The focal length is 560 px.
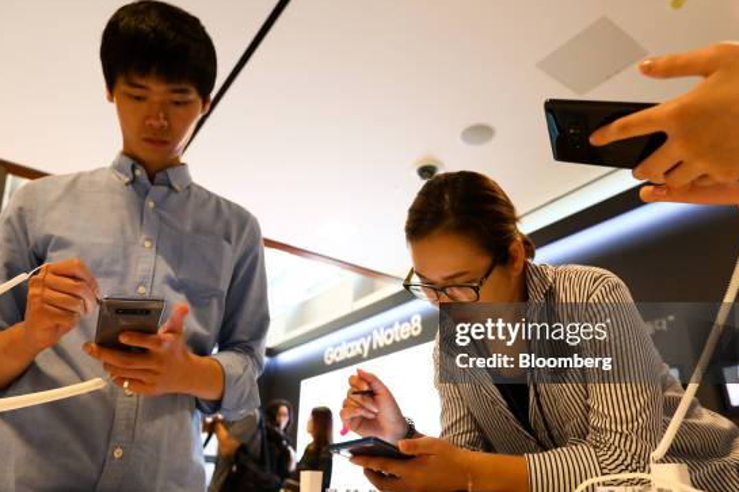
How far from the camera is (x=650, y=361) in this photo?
4.07 ft

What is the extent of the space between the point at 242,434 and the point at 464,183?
12.0 ft

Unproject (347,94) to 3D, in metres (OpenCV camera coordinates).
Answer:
(-0.13, -0.89, 3.31)

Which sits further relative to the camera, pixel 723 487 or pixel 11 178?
pixel 11 178

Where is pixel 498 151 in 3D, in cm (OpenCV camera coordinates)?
(87, -64, 384)

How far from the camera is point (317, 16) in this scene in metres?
2.84

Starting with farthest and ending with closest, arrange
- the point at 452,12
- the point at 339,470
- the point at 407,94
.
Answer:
the point at 339,470, the point at 407,94, the point at 452,12

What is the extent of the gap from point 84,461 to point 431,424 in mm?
4831

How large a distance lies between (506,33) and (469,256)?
1.84 metres

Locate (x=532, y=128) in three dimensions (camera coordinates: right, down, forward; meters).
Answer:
(1.03, -0.75, 3.58)

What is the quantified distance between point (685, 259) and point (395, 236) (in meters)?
2.24

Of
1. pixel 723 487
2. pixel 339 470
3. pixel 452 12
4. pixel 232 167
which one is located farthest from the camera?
pixel 339 470

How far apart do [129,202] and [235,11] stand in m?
1.89

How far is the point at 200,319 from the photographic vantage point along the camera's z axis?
1.25 meters

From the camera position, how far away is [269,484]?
170 inches

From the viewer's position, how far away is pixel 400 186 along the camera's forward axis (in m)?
4.22

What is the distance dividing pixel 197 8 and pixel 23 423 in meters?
2.35

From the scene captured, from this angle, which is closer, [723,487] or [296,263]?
[723,487]

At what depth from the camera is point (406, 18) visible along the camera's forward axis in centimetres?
278

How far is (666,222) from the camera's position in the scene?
3994 mm

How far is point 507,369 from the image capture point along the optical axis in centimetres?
146

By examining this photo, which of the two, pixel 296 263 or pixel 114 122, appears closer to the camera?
pixel 114 122

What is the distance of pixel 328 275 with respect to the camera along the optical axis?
745cm
